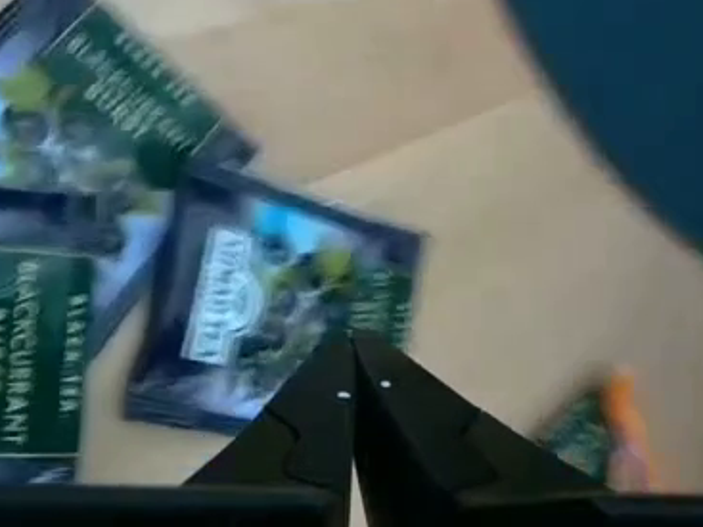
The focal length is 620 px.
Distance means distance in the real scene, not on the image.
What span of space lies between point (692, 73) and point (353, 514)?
0.243 m

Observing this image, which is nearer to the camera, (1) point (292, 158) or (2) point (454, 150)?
(1) point (292, 158)

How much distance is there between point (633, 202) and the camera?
256mm

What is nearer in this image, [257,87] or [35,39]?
[35,39]

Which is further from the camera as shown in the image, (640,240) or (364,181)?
(640,240)

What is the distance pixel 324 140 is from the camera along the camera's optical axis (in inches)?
6.93

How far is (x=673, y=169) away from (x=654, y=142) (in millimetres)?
15

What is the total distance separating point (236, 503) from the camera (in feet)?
0.113

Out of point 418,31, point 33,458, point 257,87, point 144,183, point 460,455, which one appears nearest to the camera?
point 460,455

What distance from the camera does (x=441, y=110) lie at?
0.204 metres

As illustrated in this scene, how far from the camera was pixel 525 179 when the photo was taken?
0.731 ft

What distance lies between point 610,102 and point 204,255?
0.595ft

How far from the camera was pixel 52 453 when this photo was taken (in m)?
0.119

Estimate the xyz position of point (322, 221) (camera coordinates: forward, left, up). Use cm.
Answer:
(17.0, 0.8, 1.2)

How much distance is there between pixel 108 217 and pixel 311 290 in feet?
0.185

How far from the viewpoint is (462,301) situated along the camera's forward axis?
19.8cm

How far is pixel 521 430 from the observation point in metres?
0.206

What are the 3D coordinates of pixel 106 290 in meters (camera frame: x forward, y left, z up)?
(0.133, 0.055, -0.006)

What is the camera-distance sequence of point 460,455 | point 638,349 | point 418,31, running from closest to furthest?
1. point 460,455
2. point 418,31
3. point 638,349

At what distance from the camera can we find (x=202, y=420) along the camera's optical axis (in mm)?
144

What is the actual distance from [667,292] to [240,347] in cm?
18.7

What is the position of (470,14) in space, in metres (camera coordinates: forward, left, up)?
(0.218, -0.040, 0.086)

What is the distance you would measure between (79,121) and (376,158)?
86 millimetres
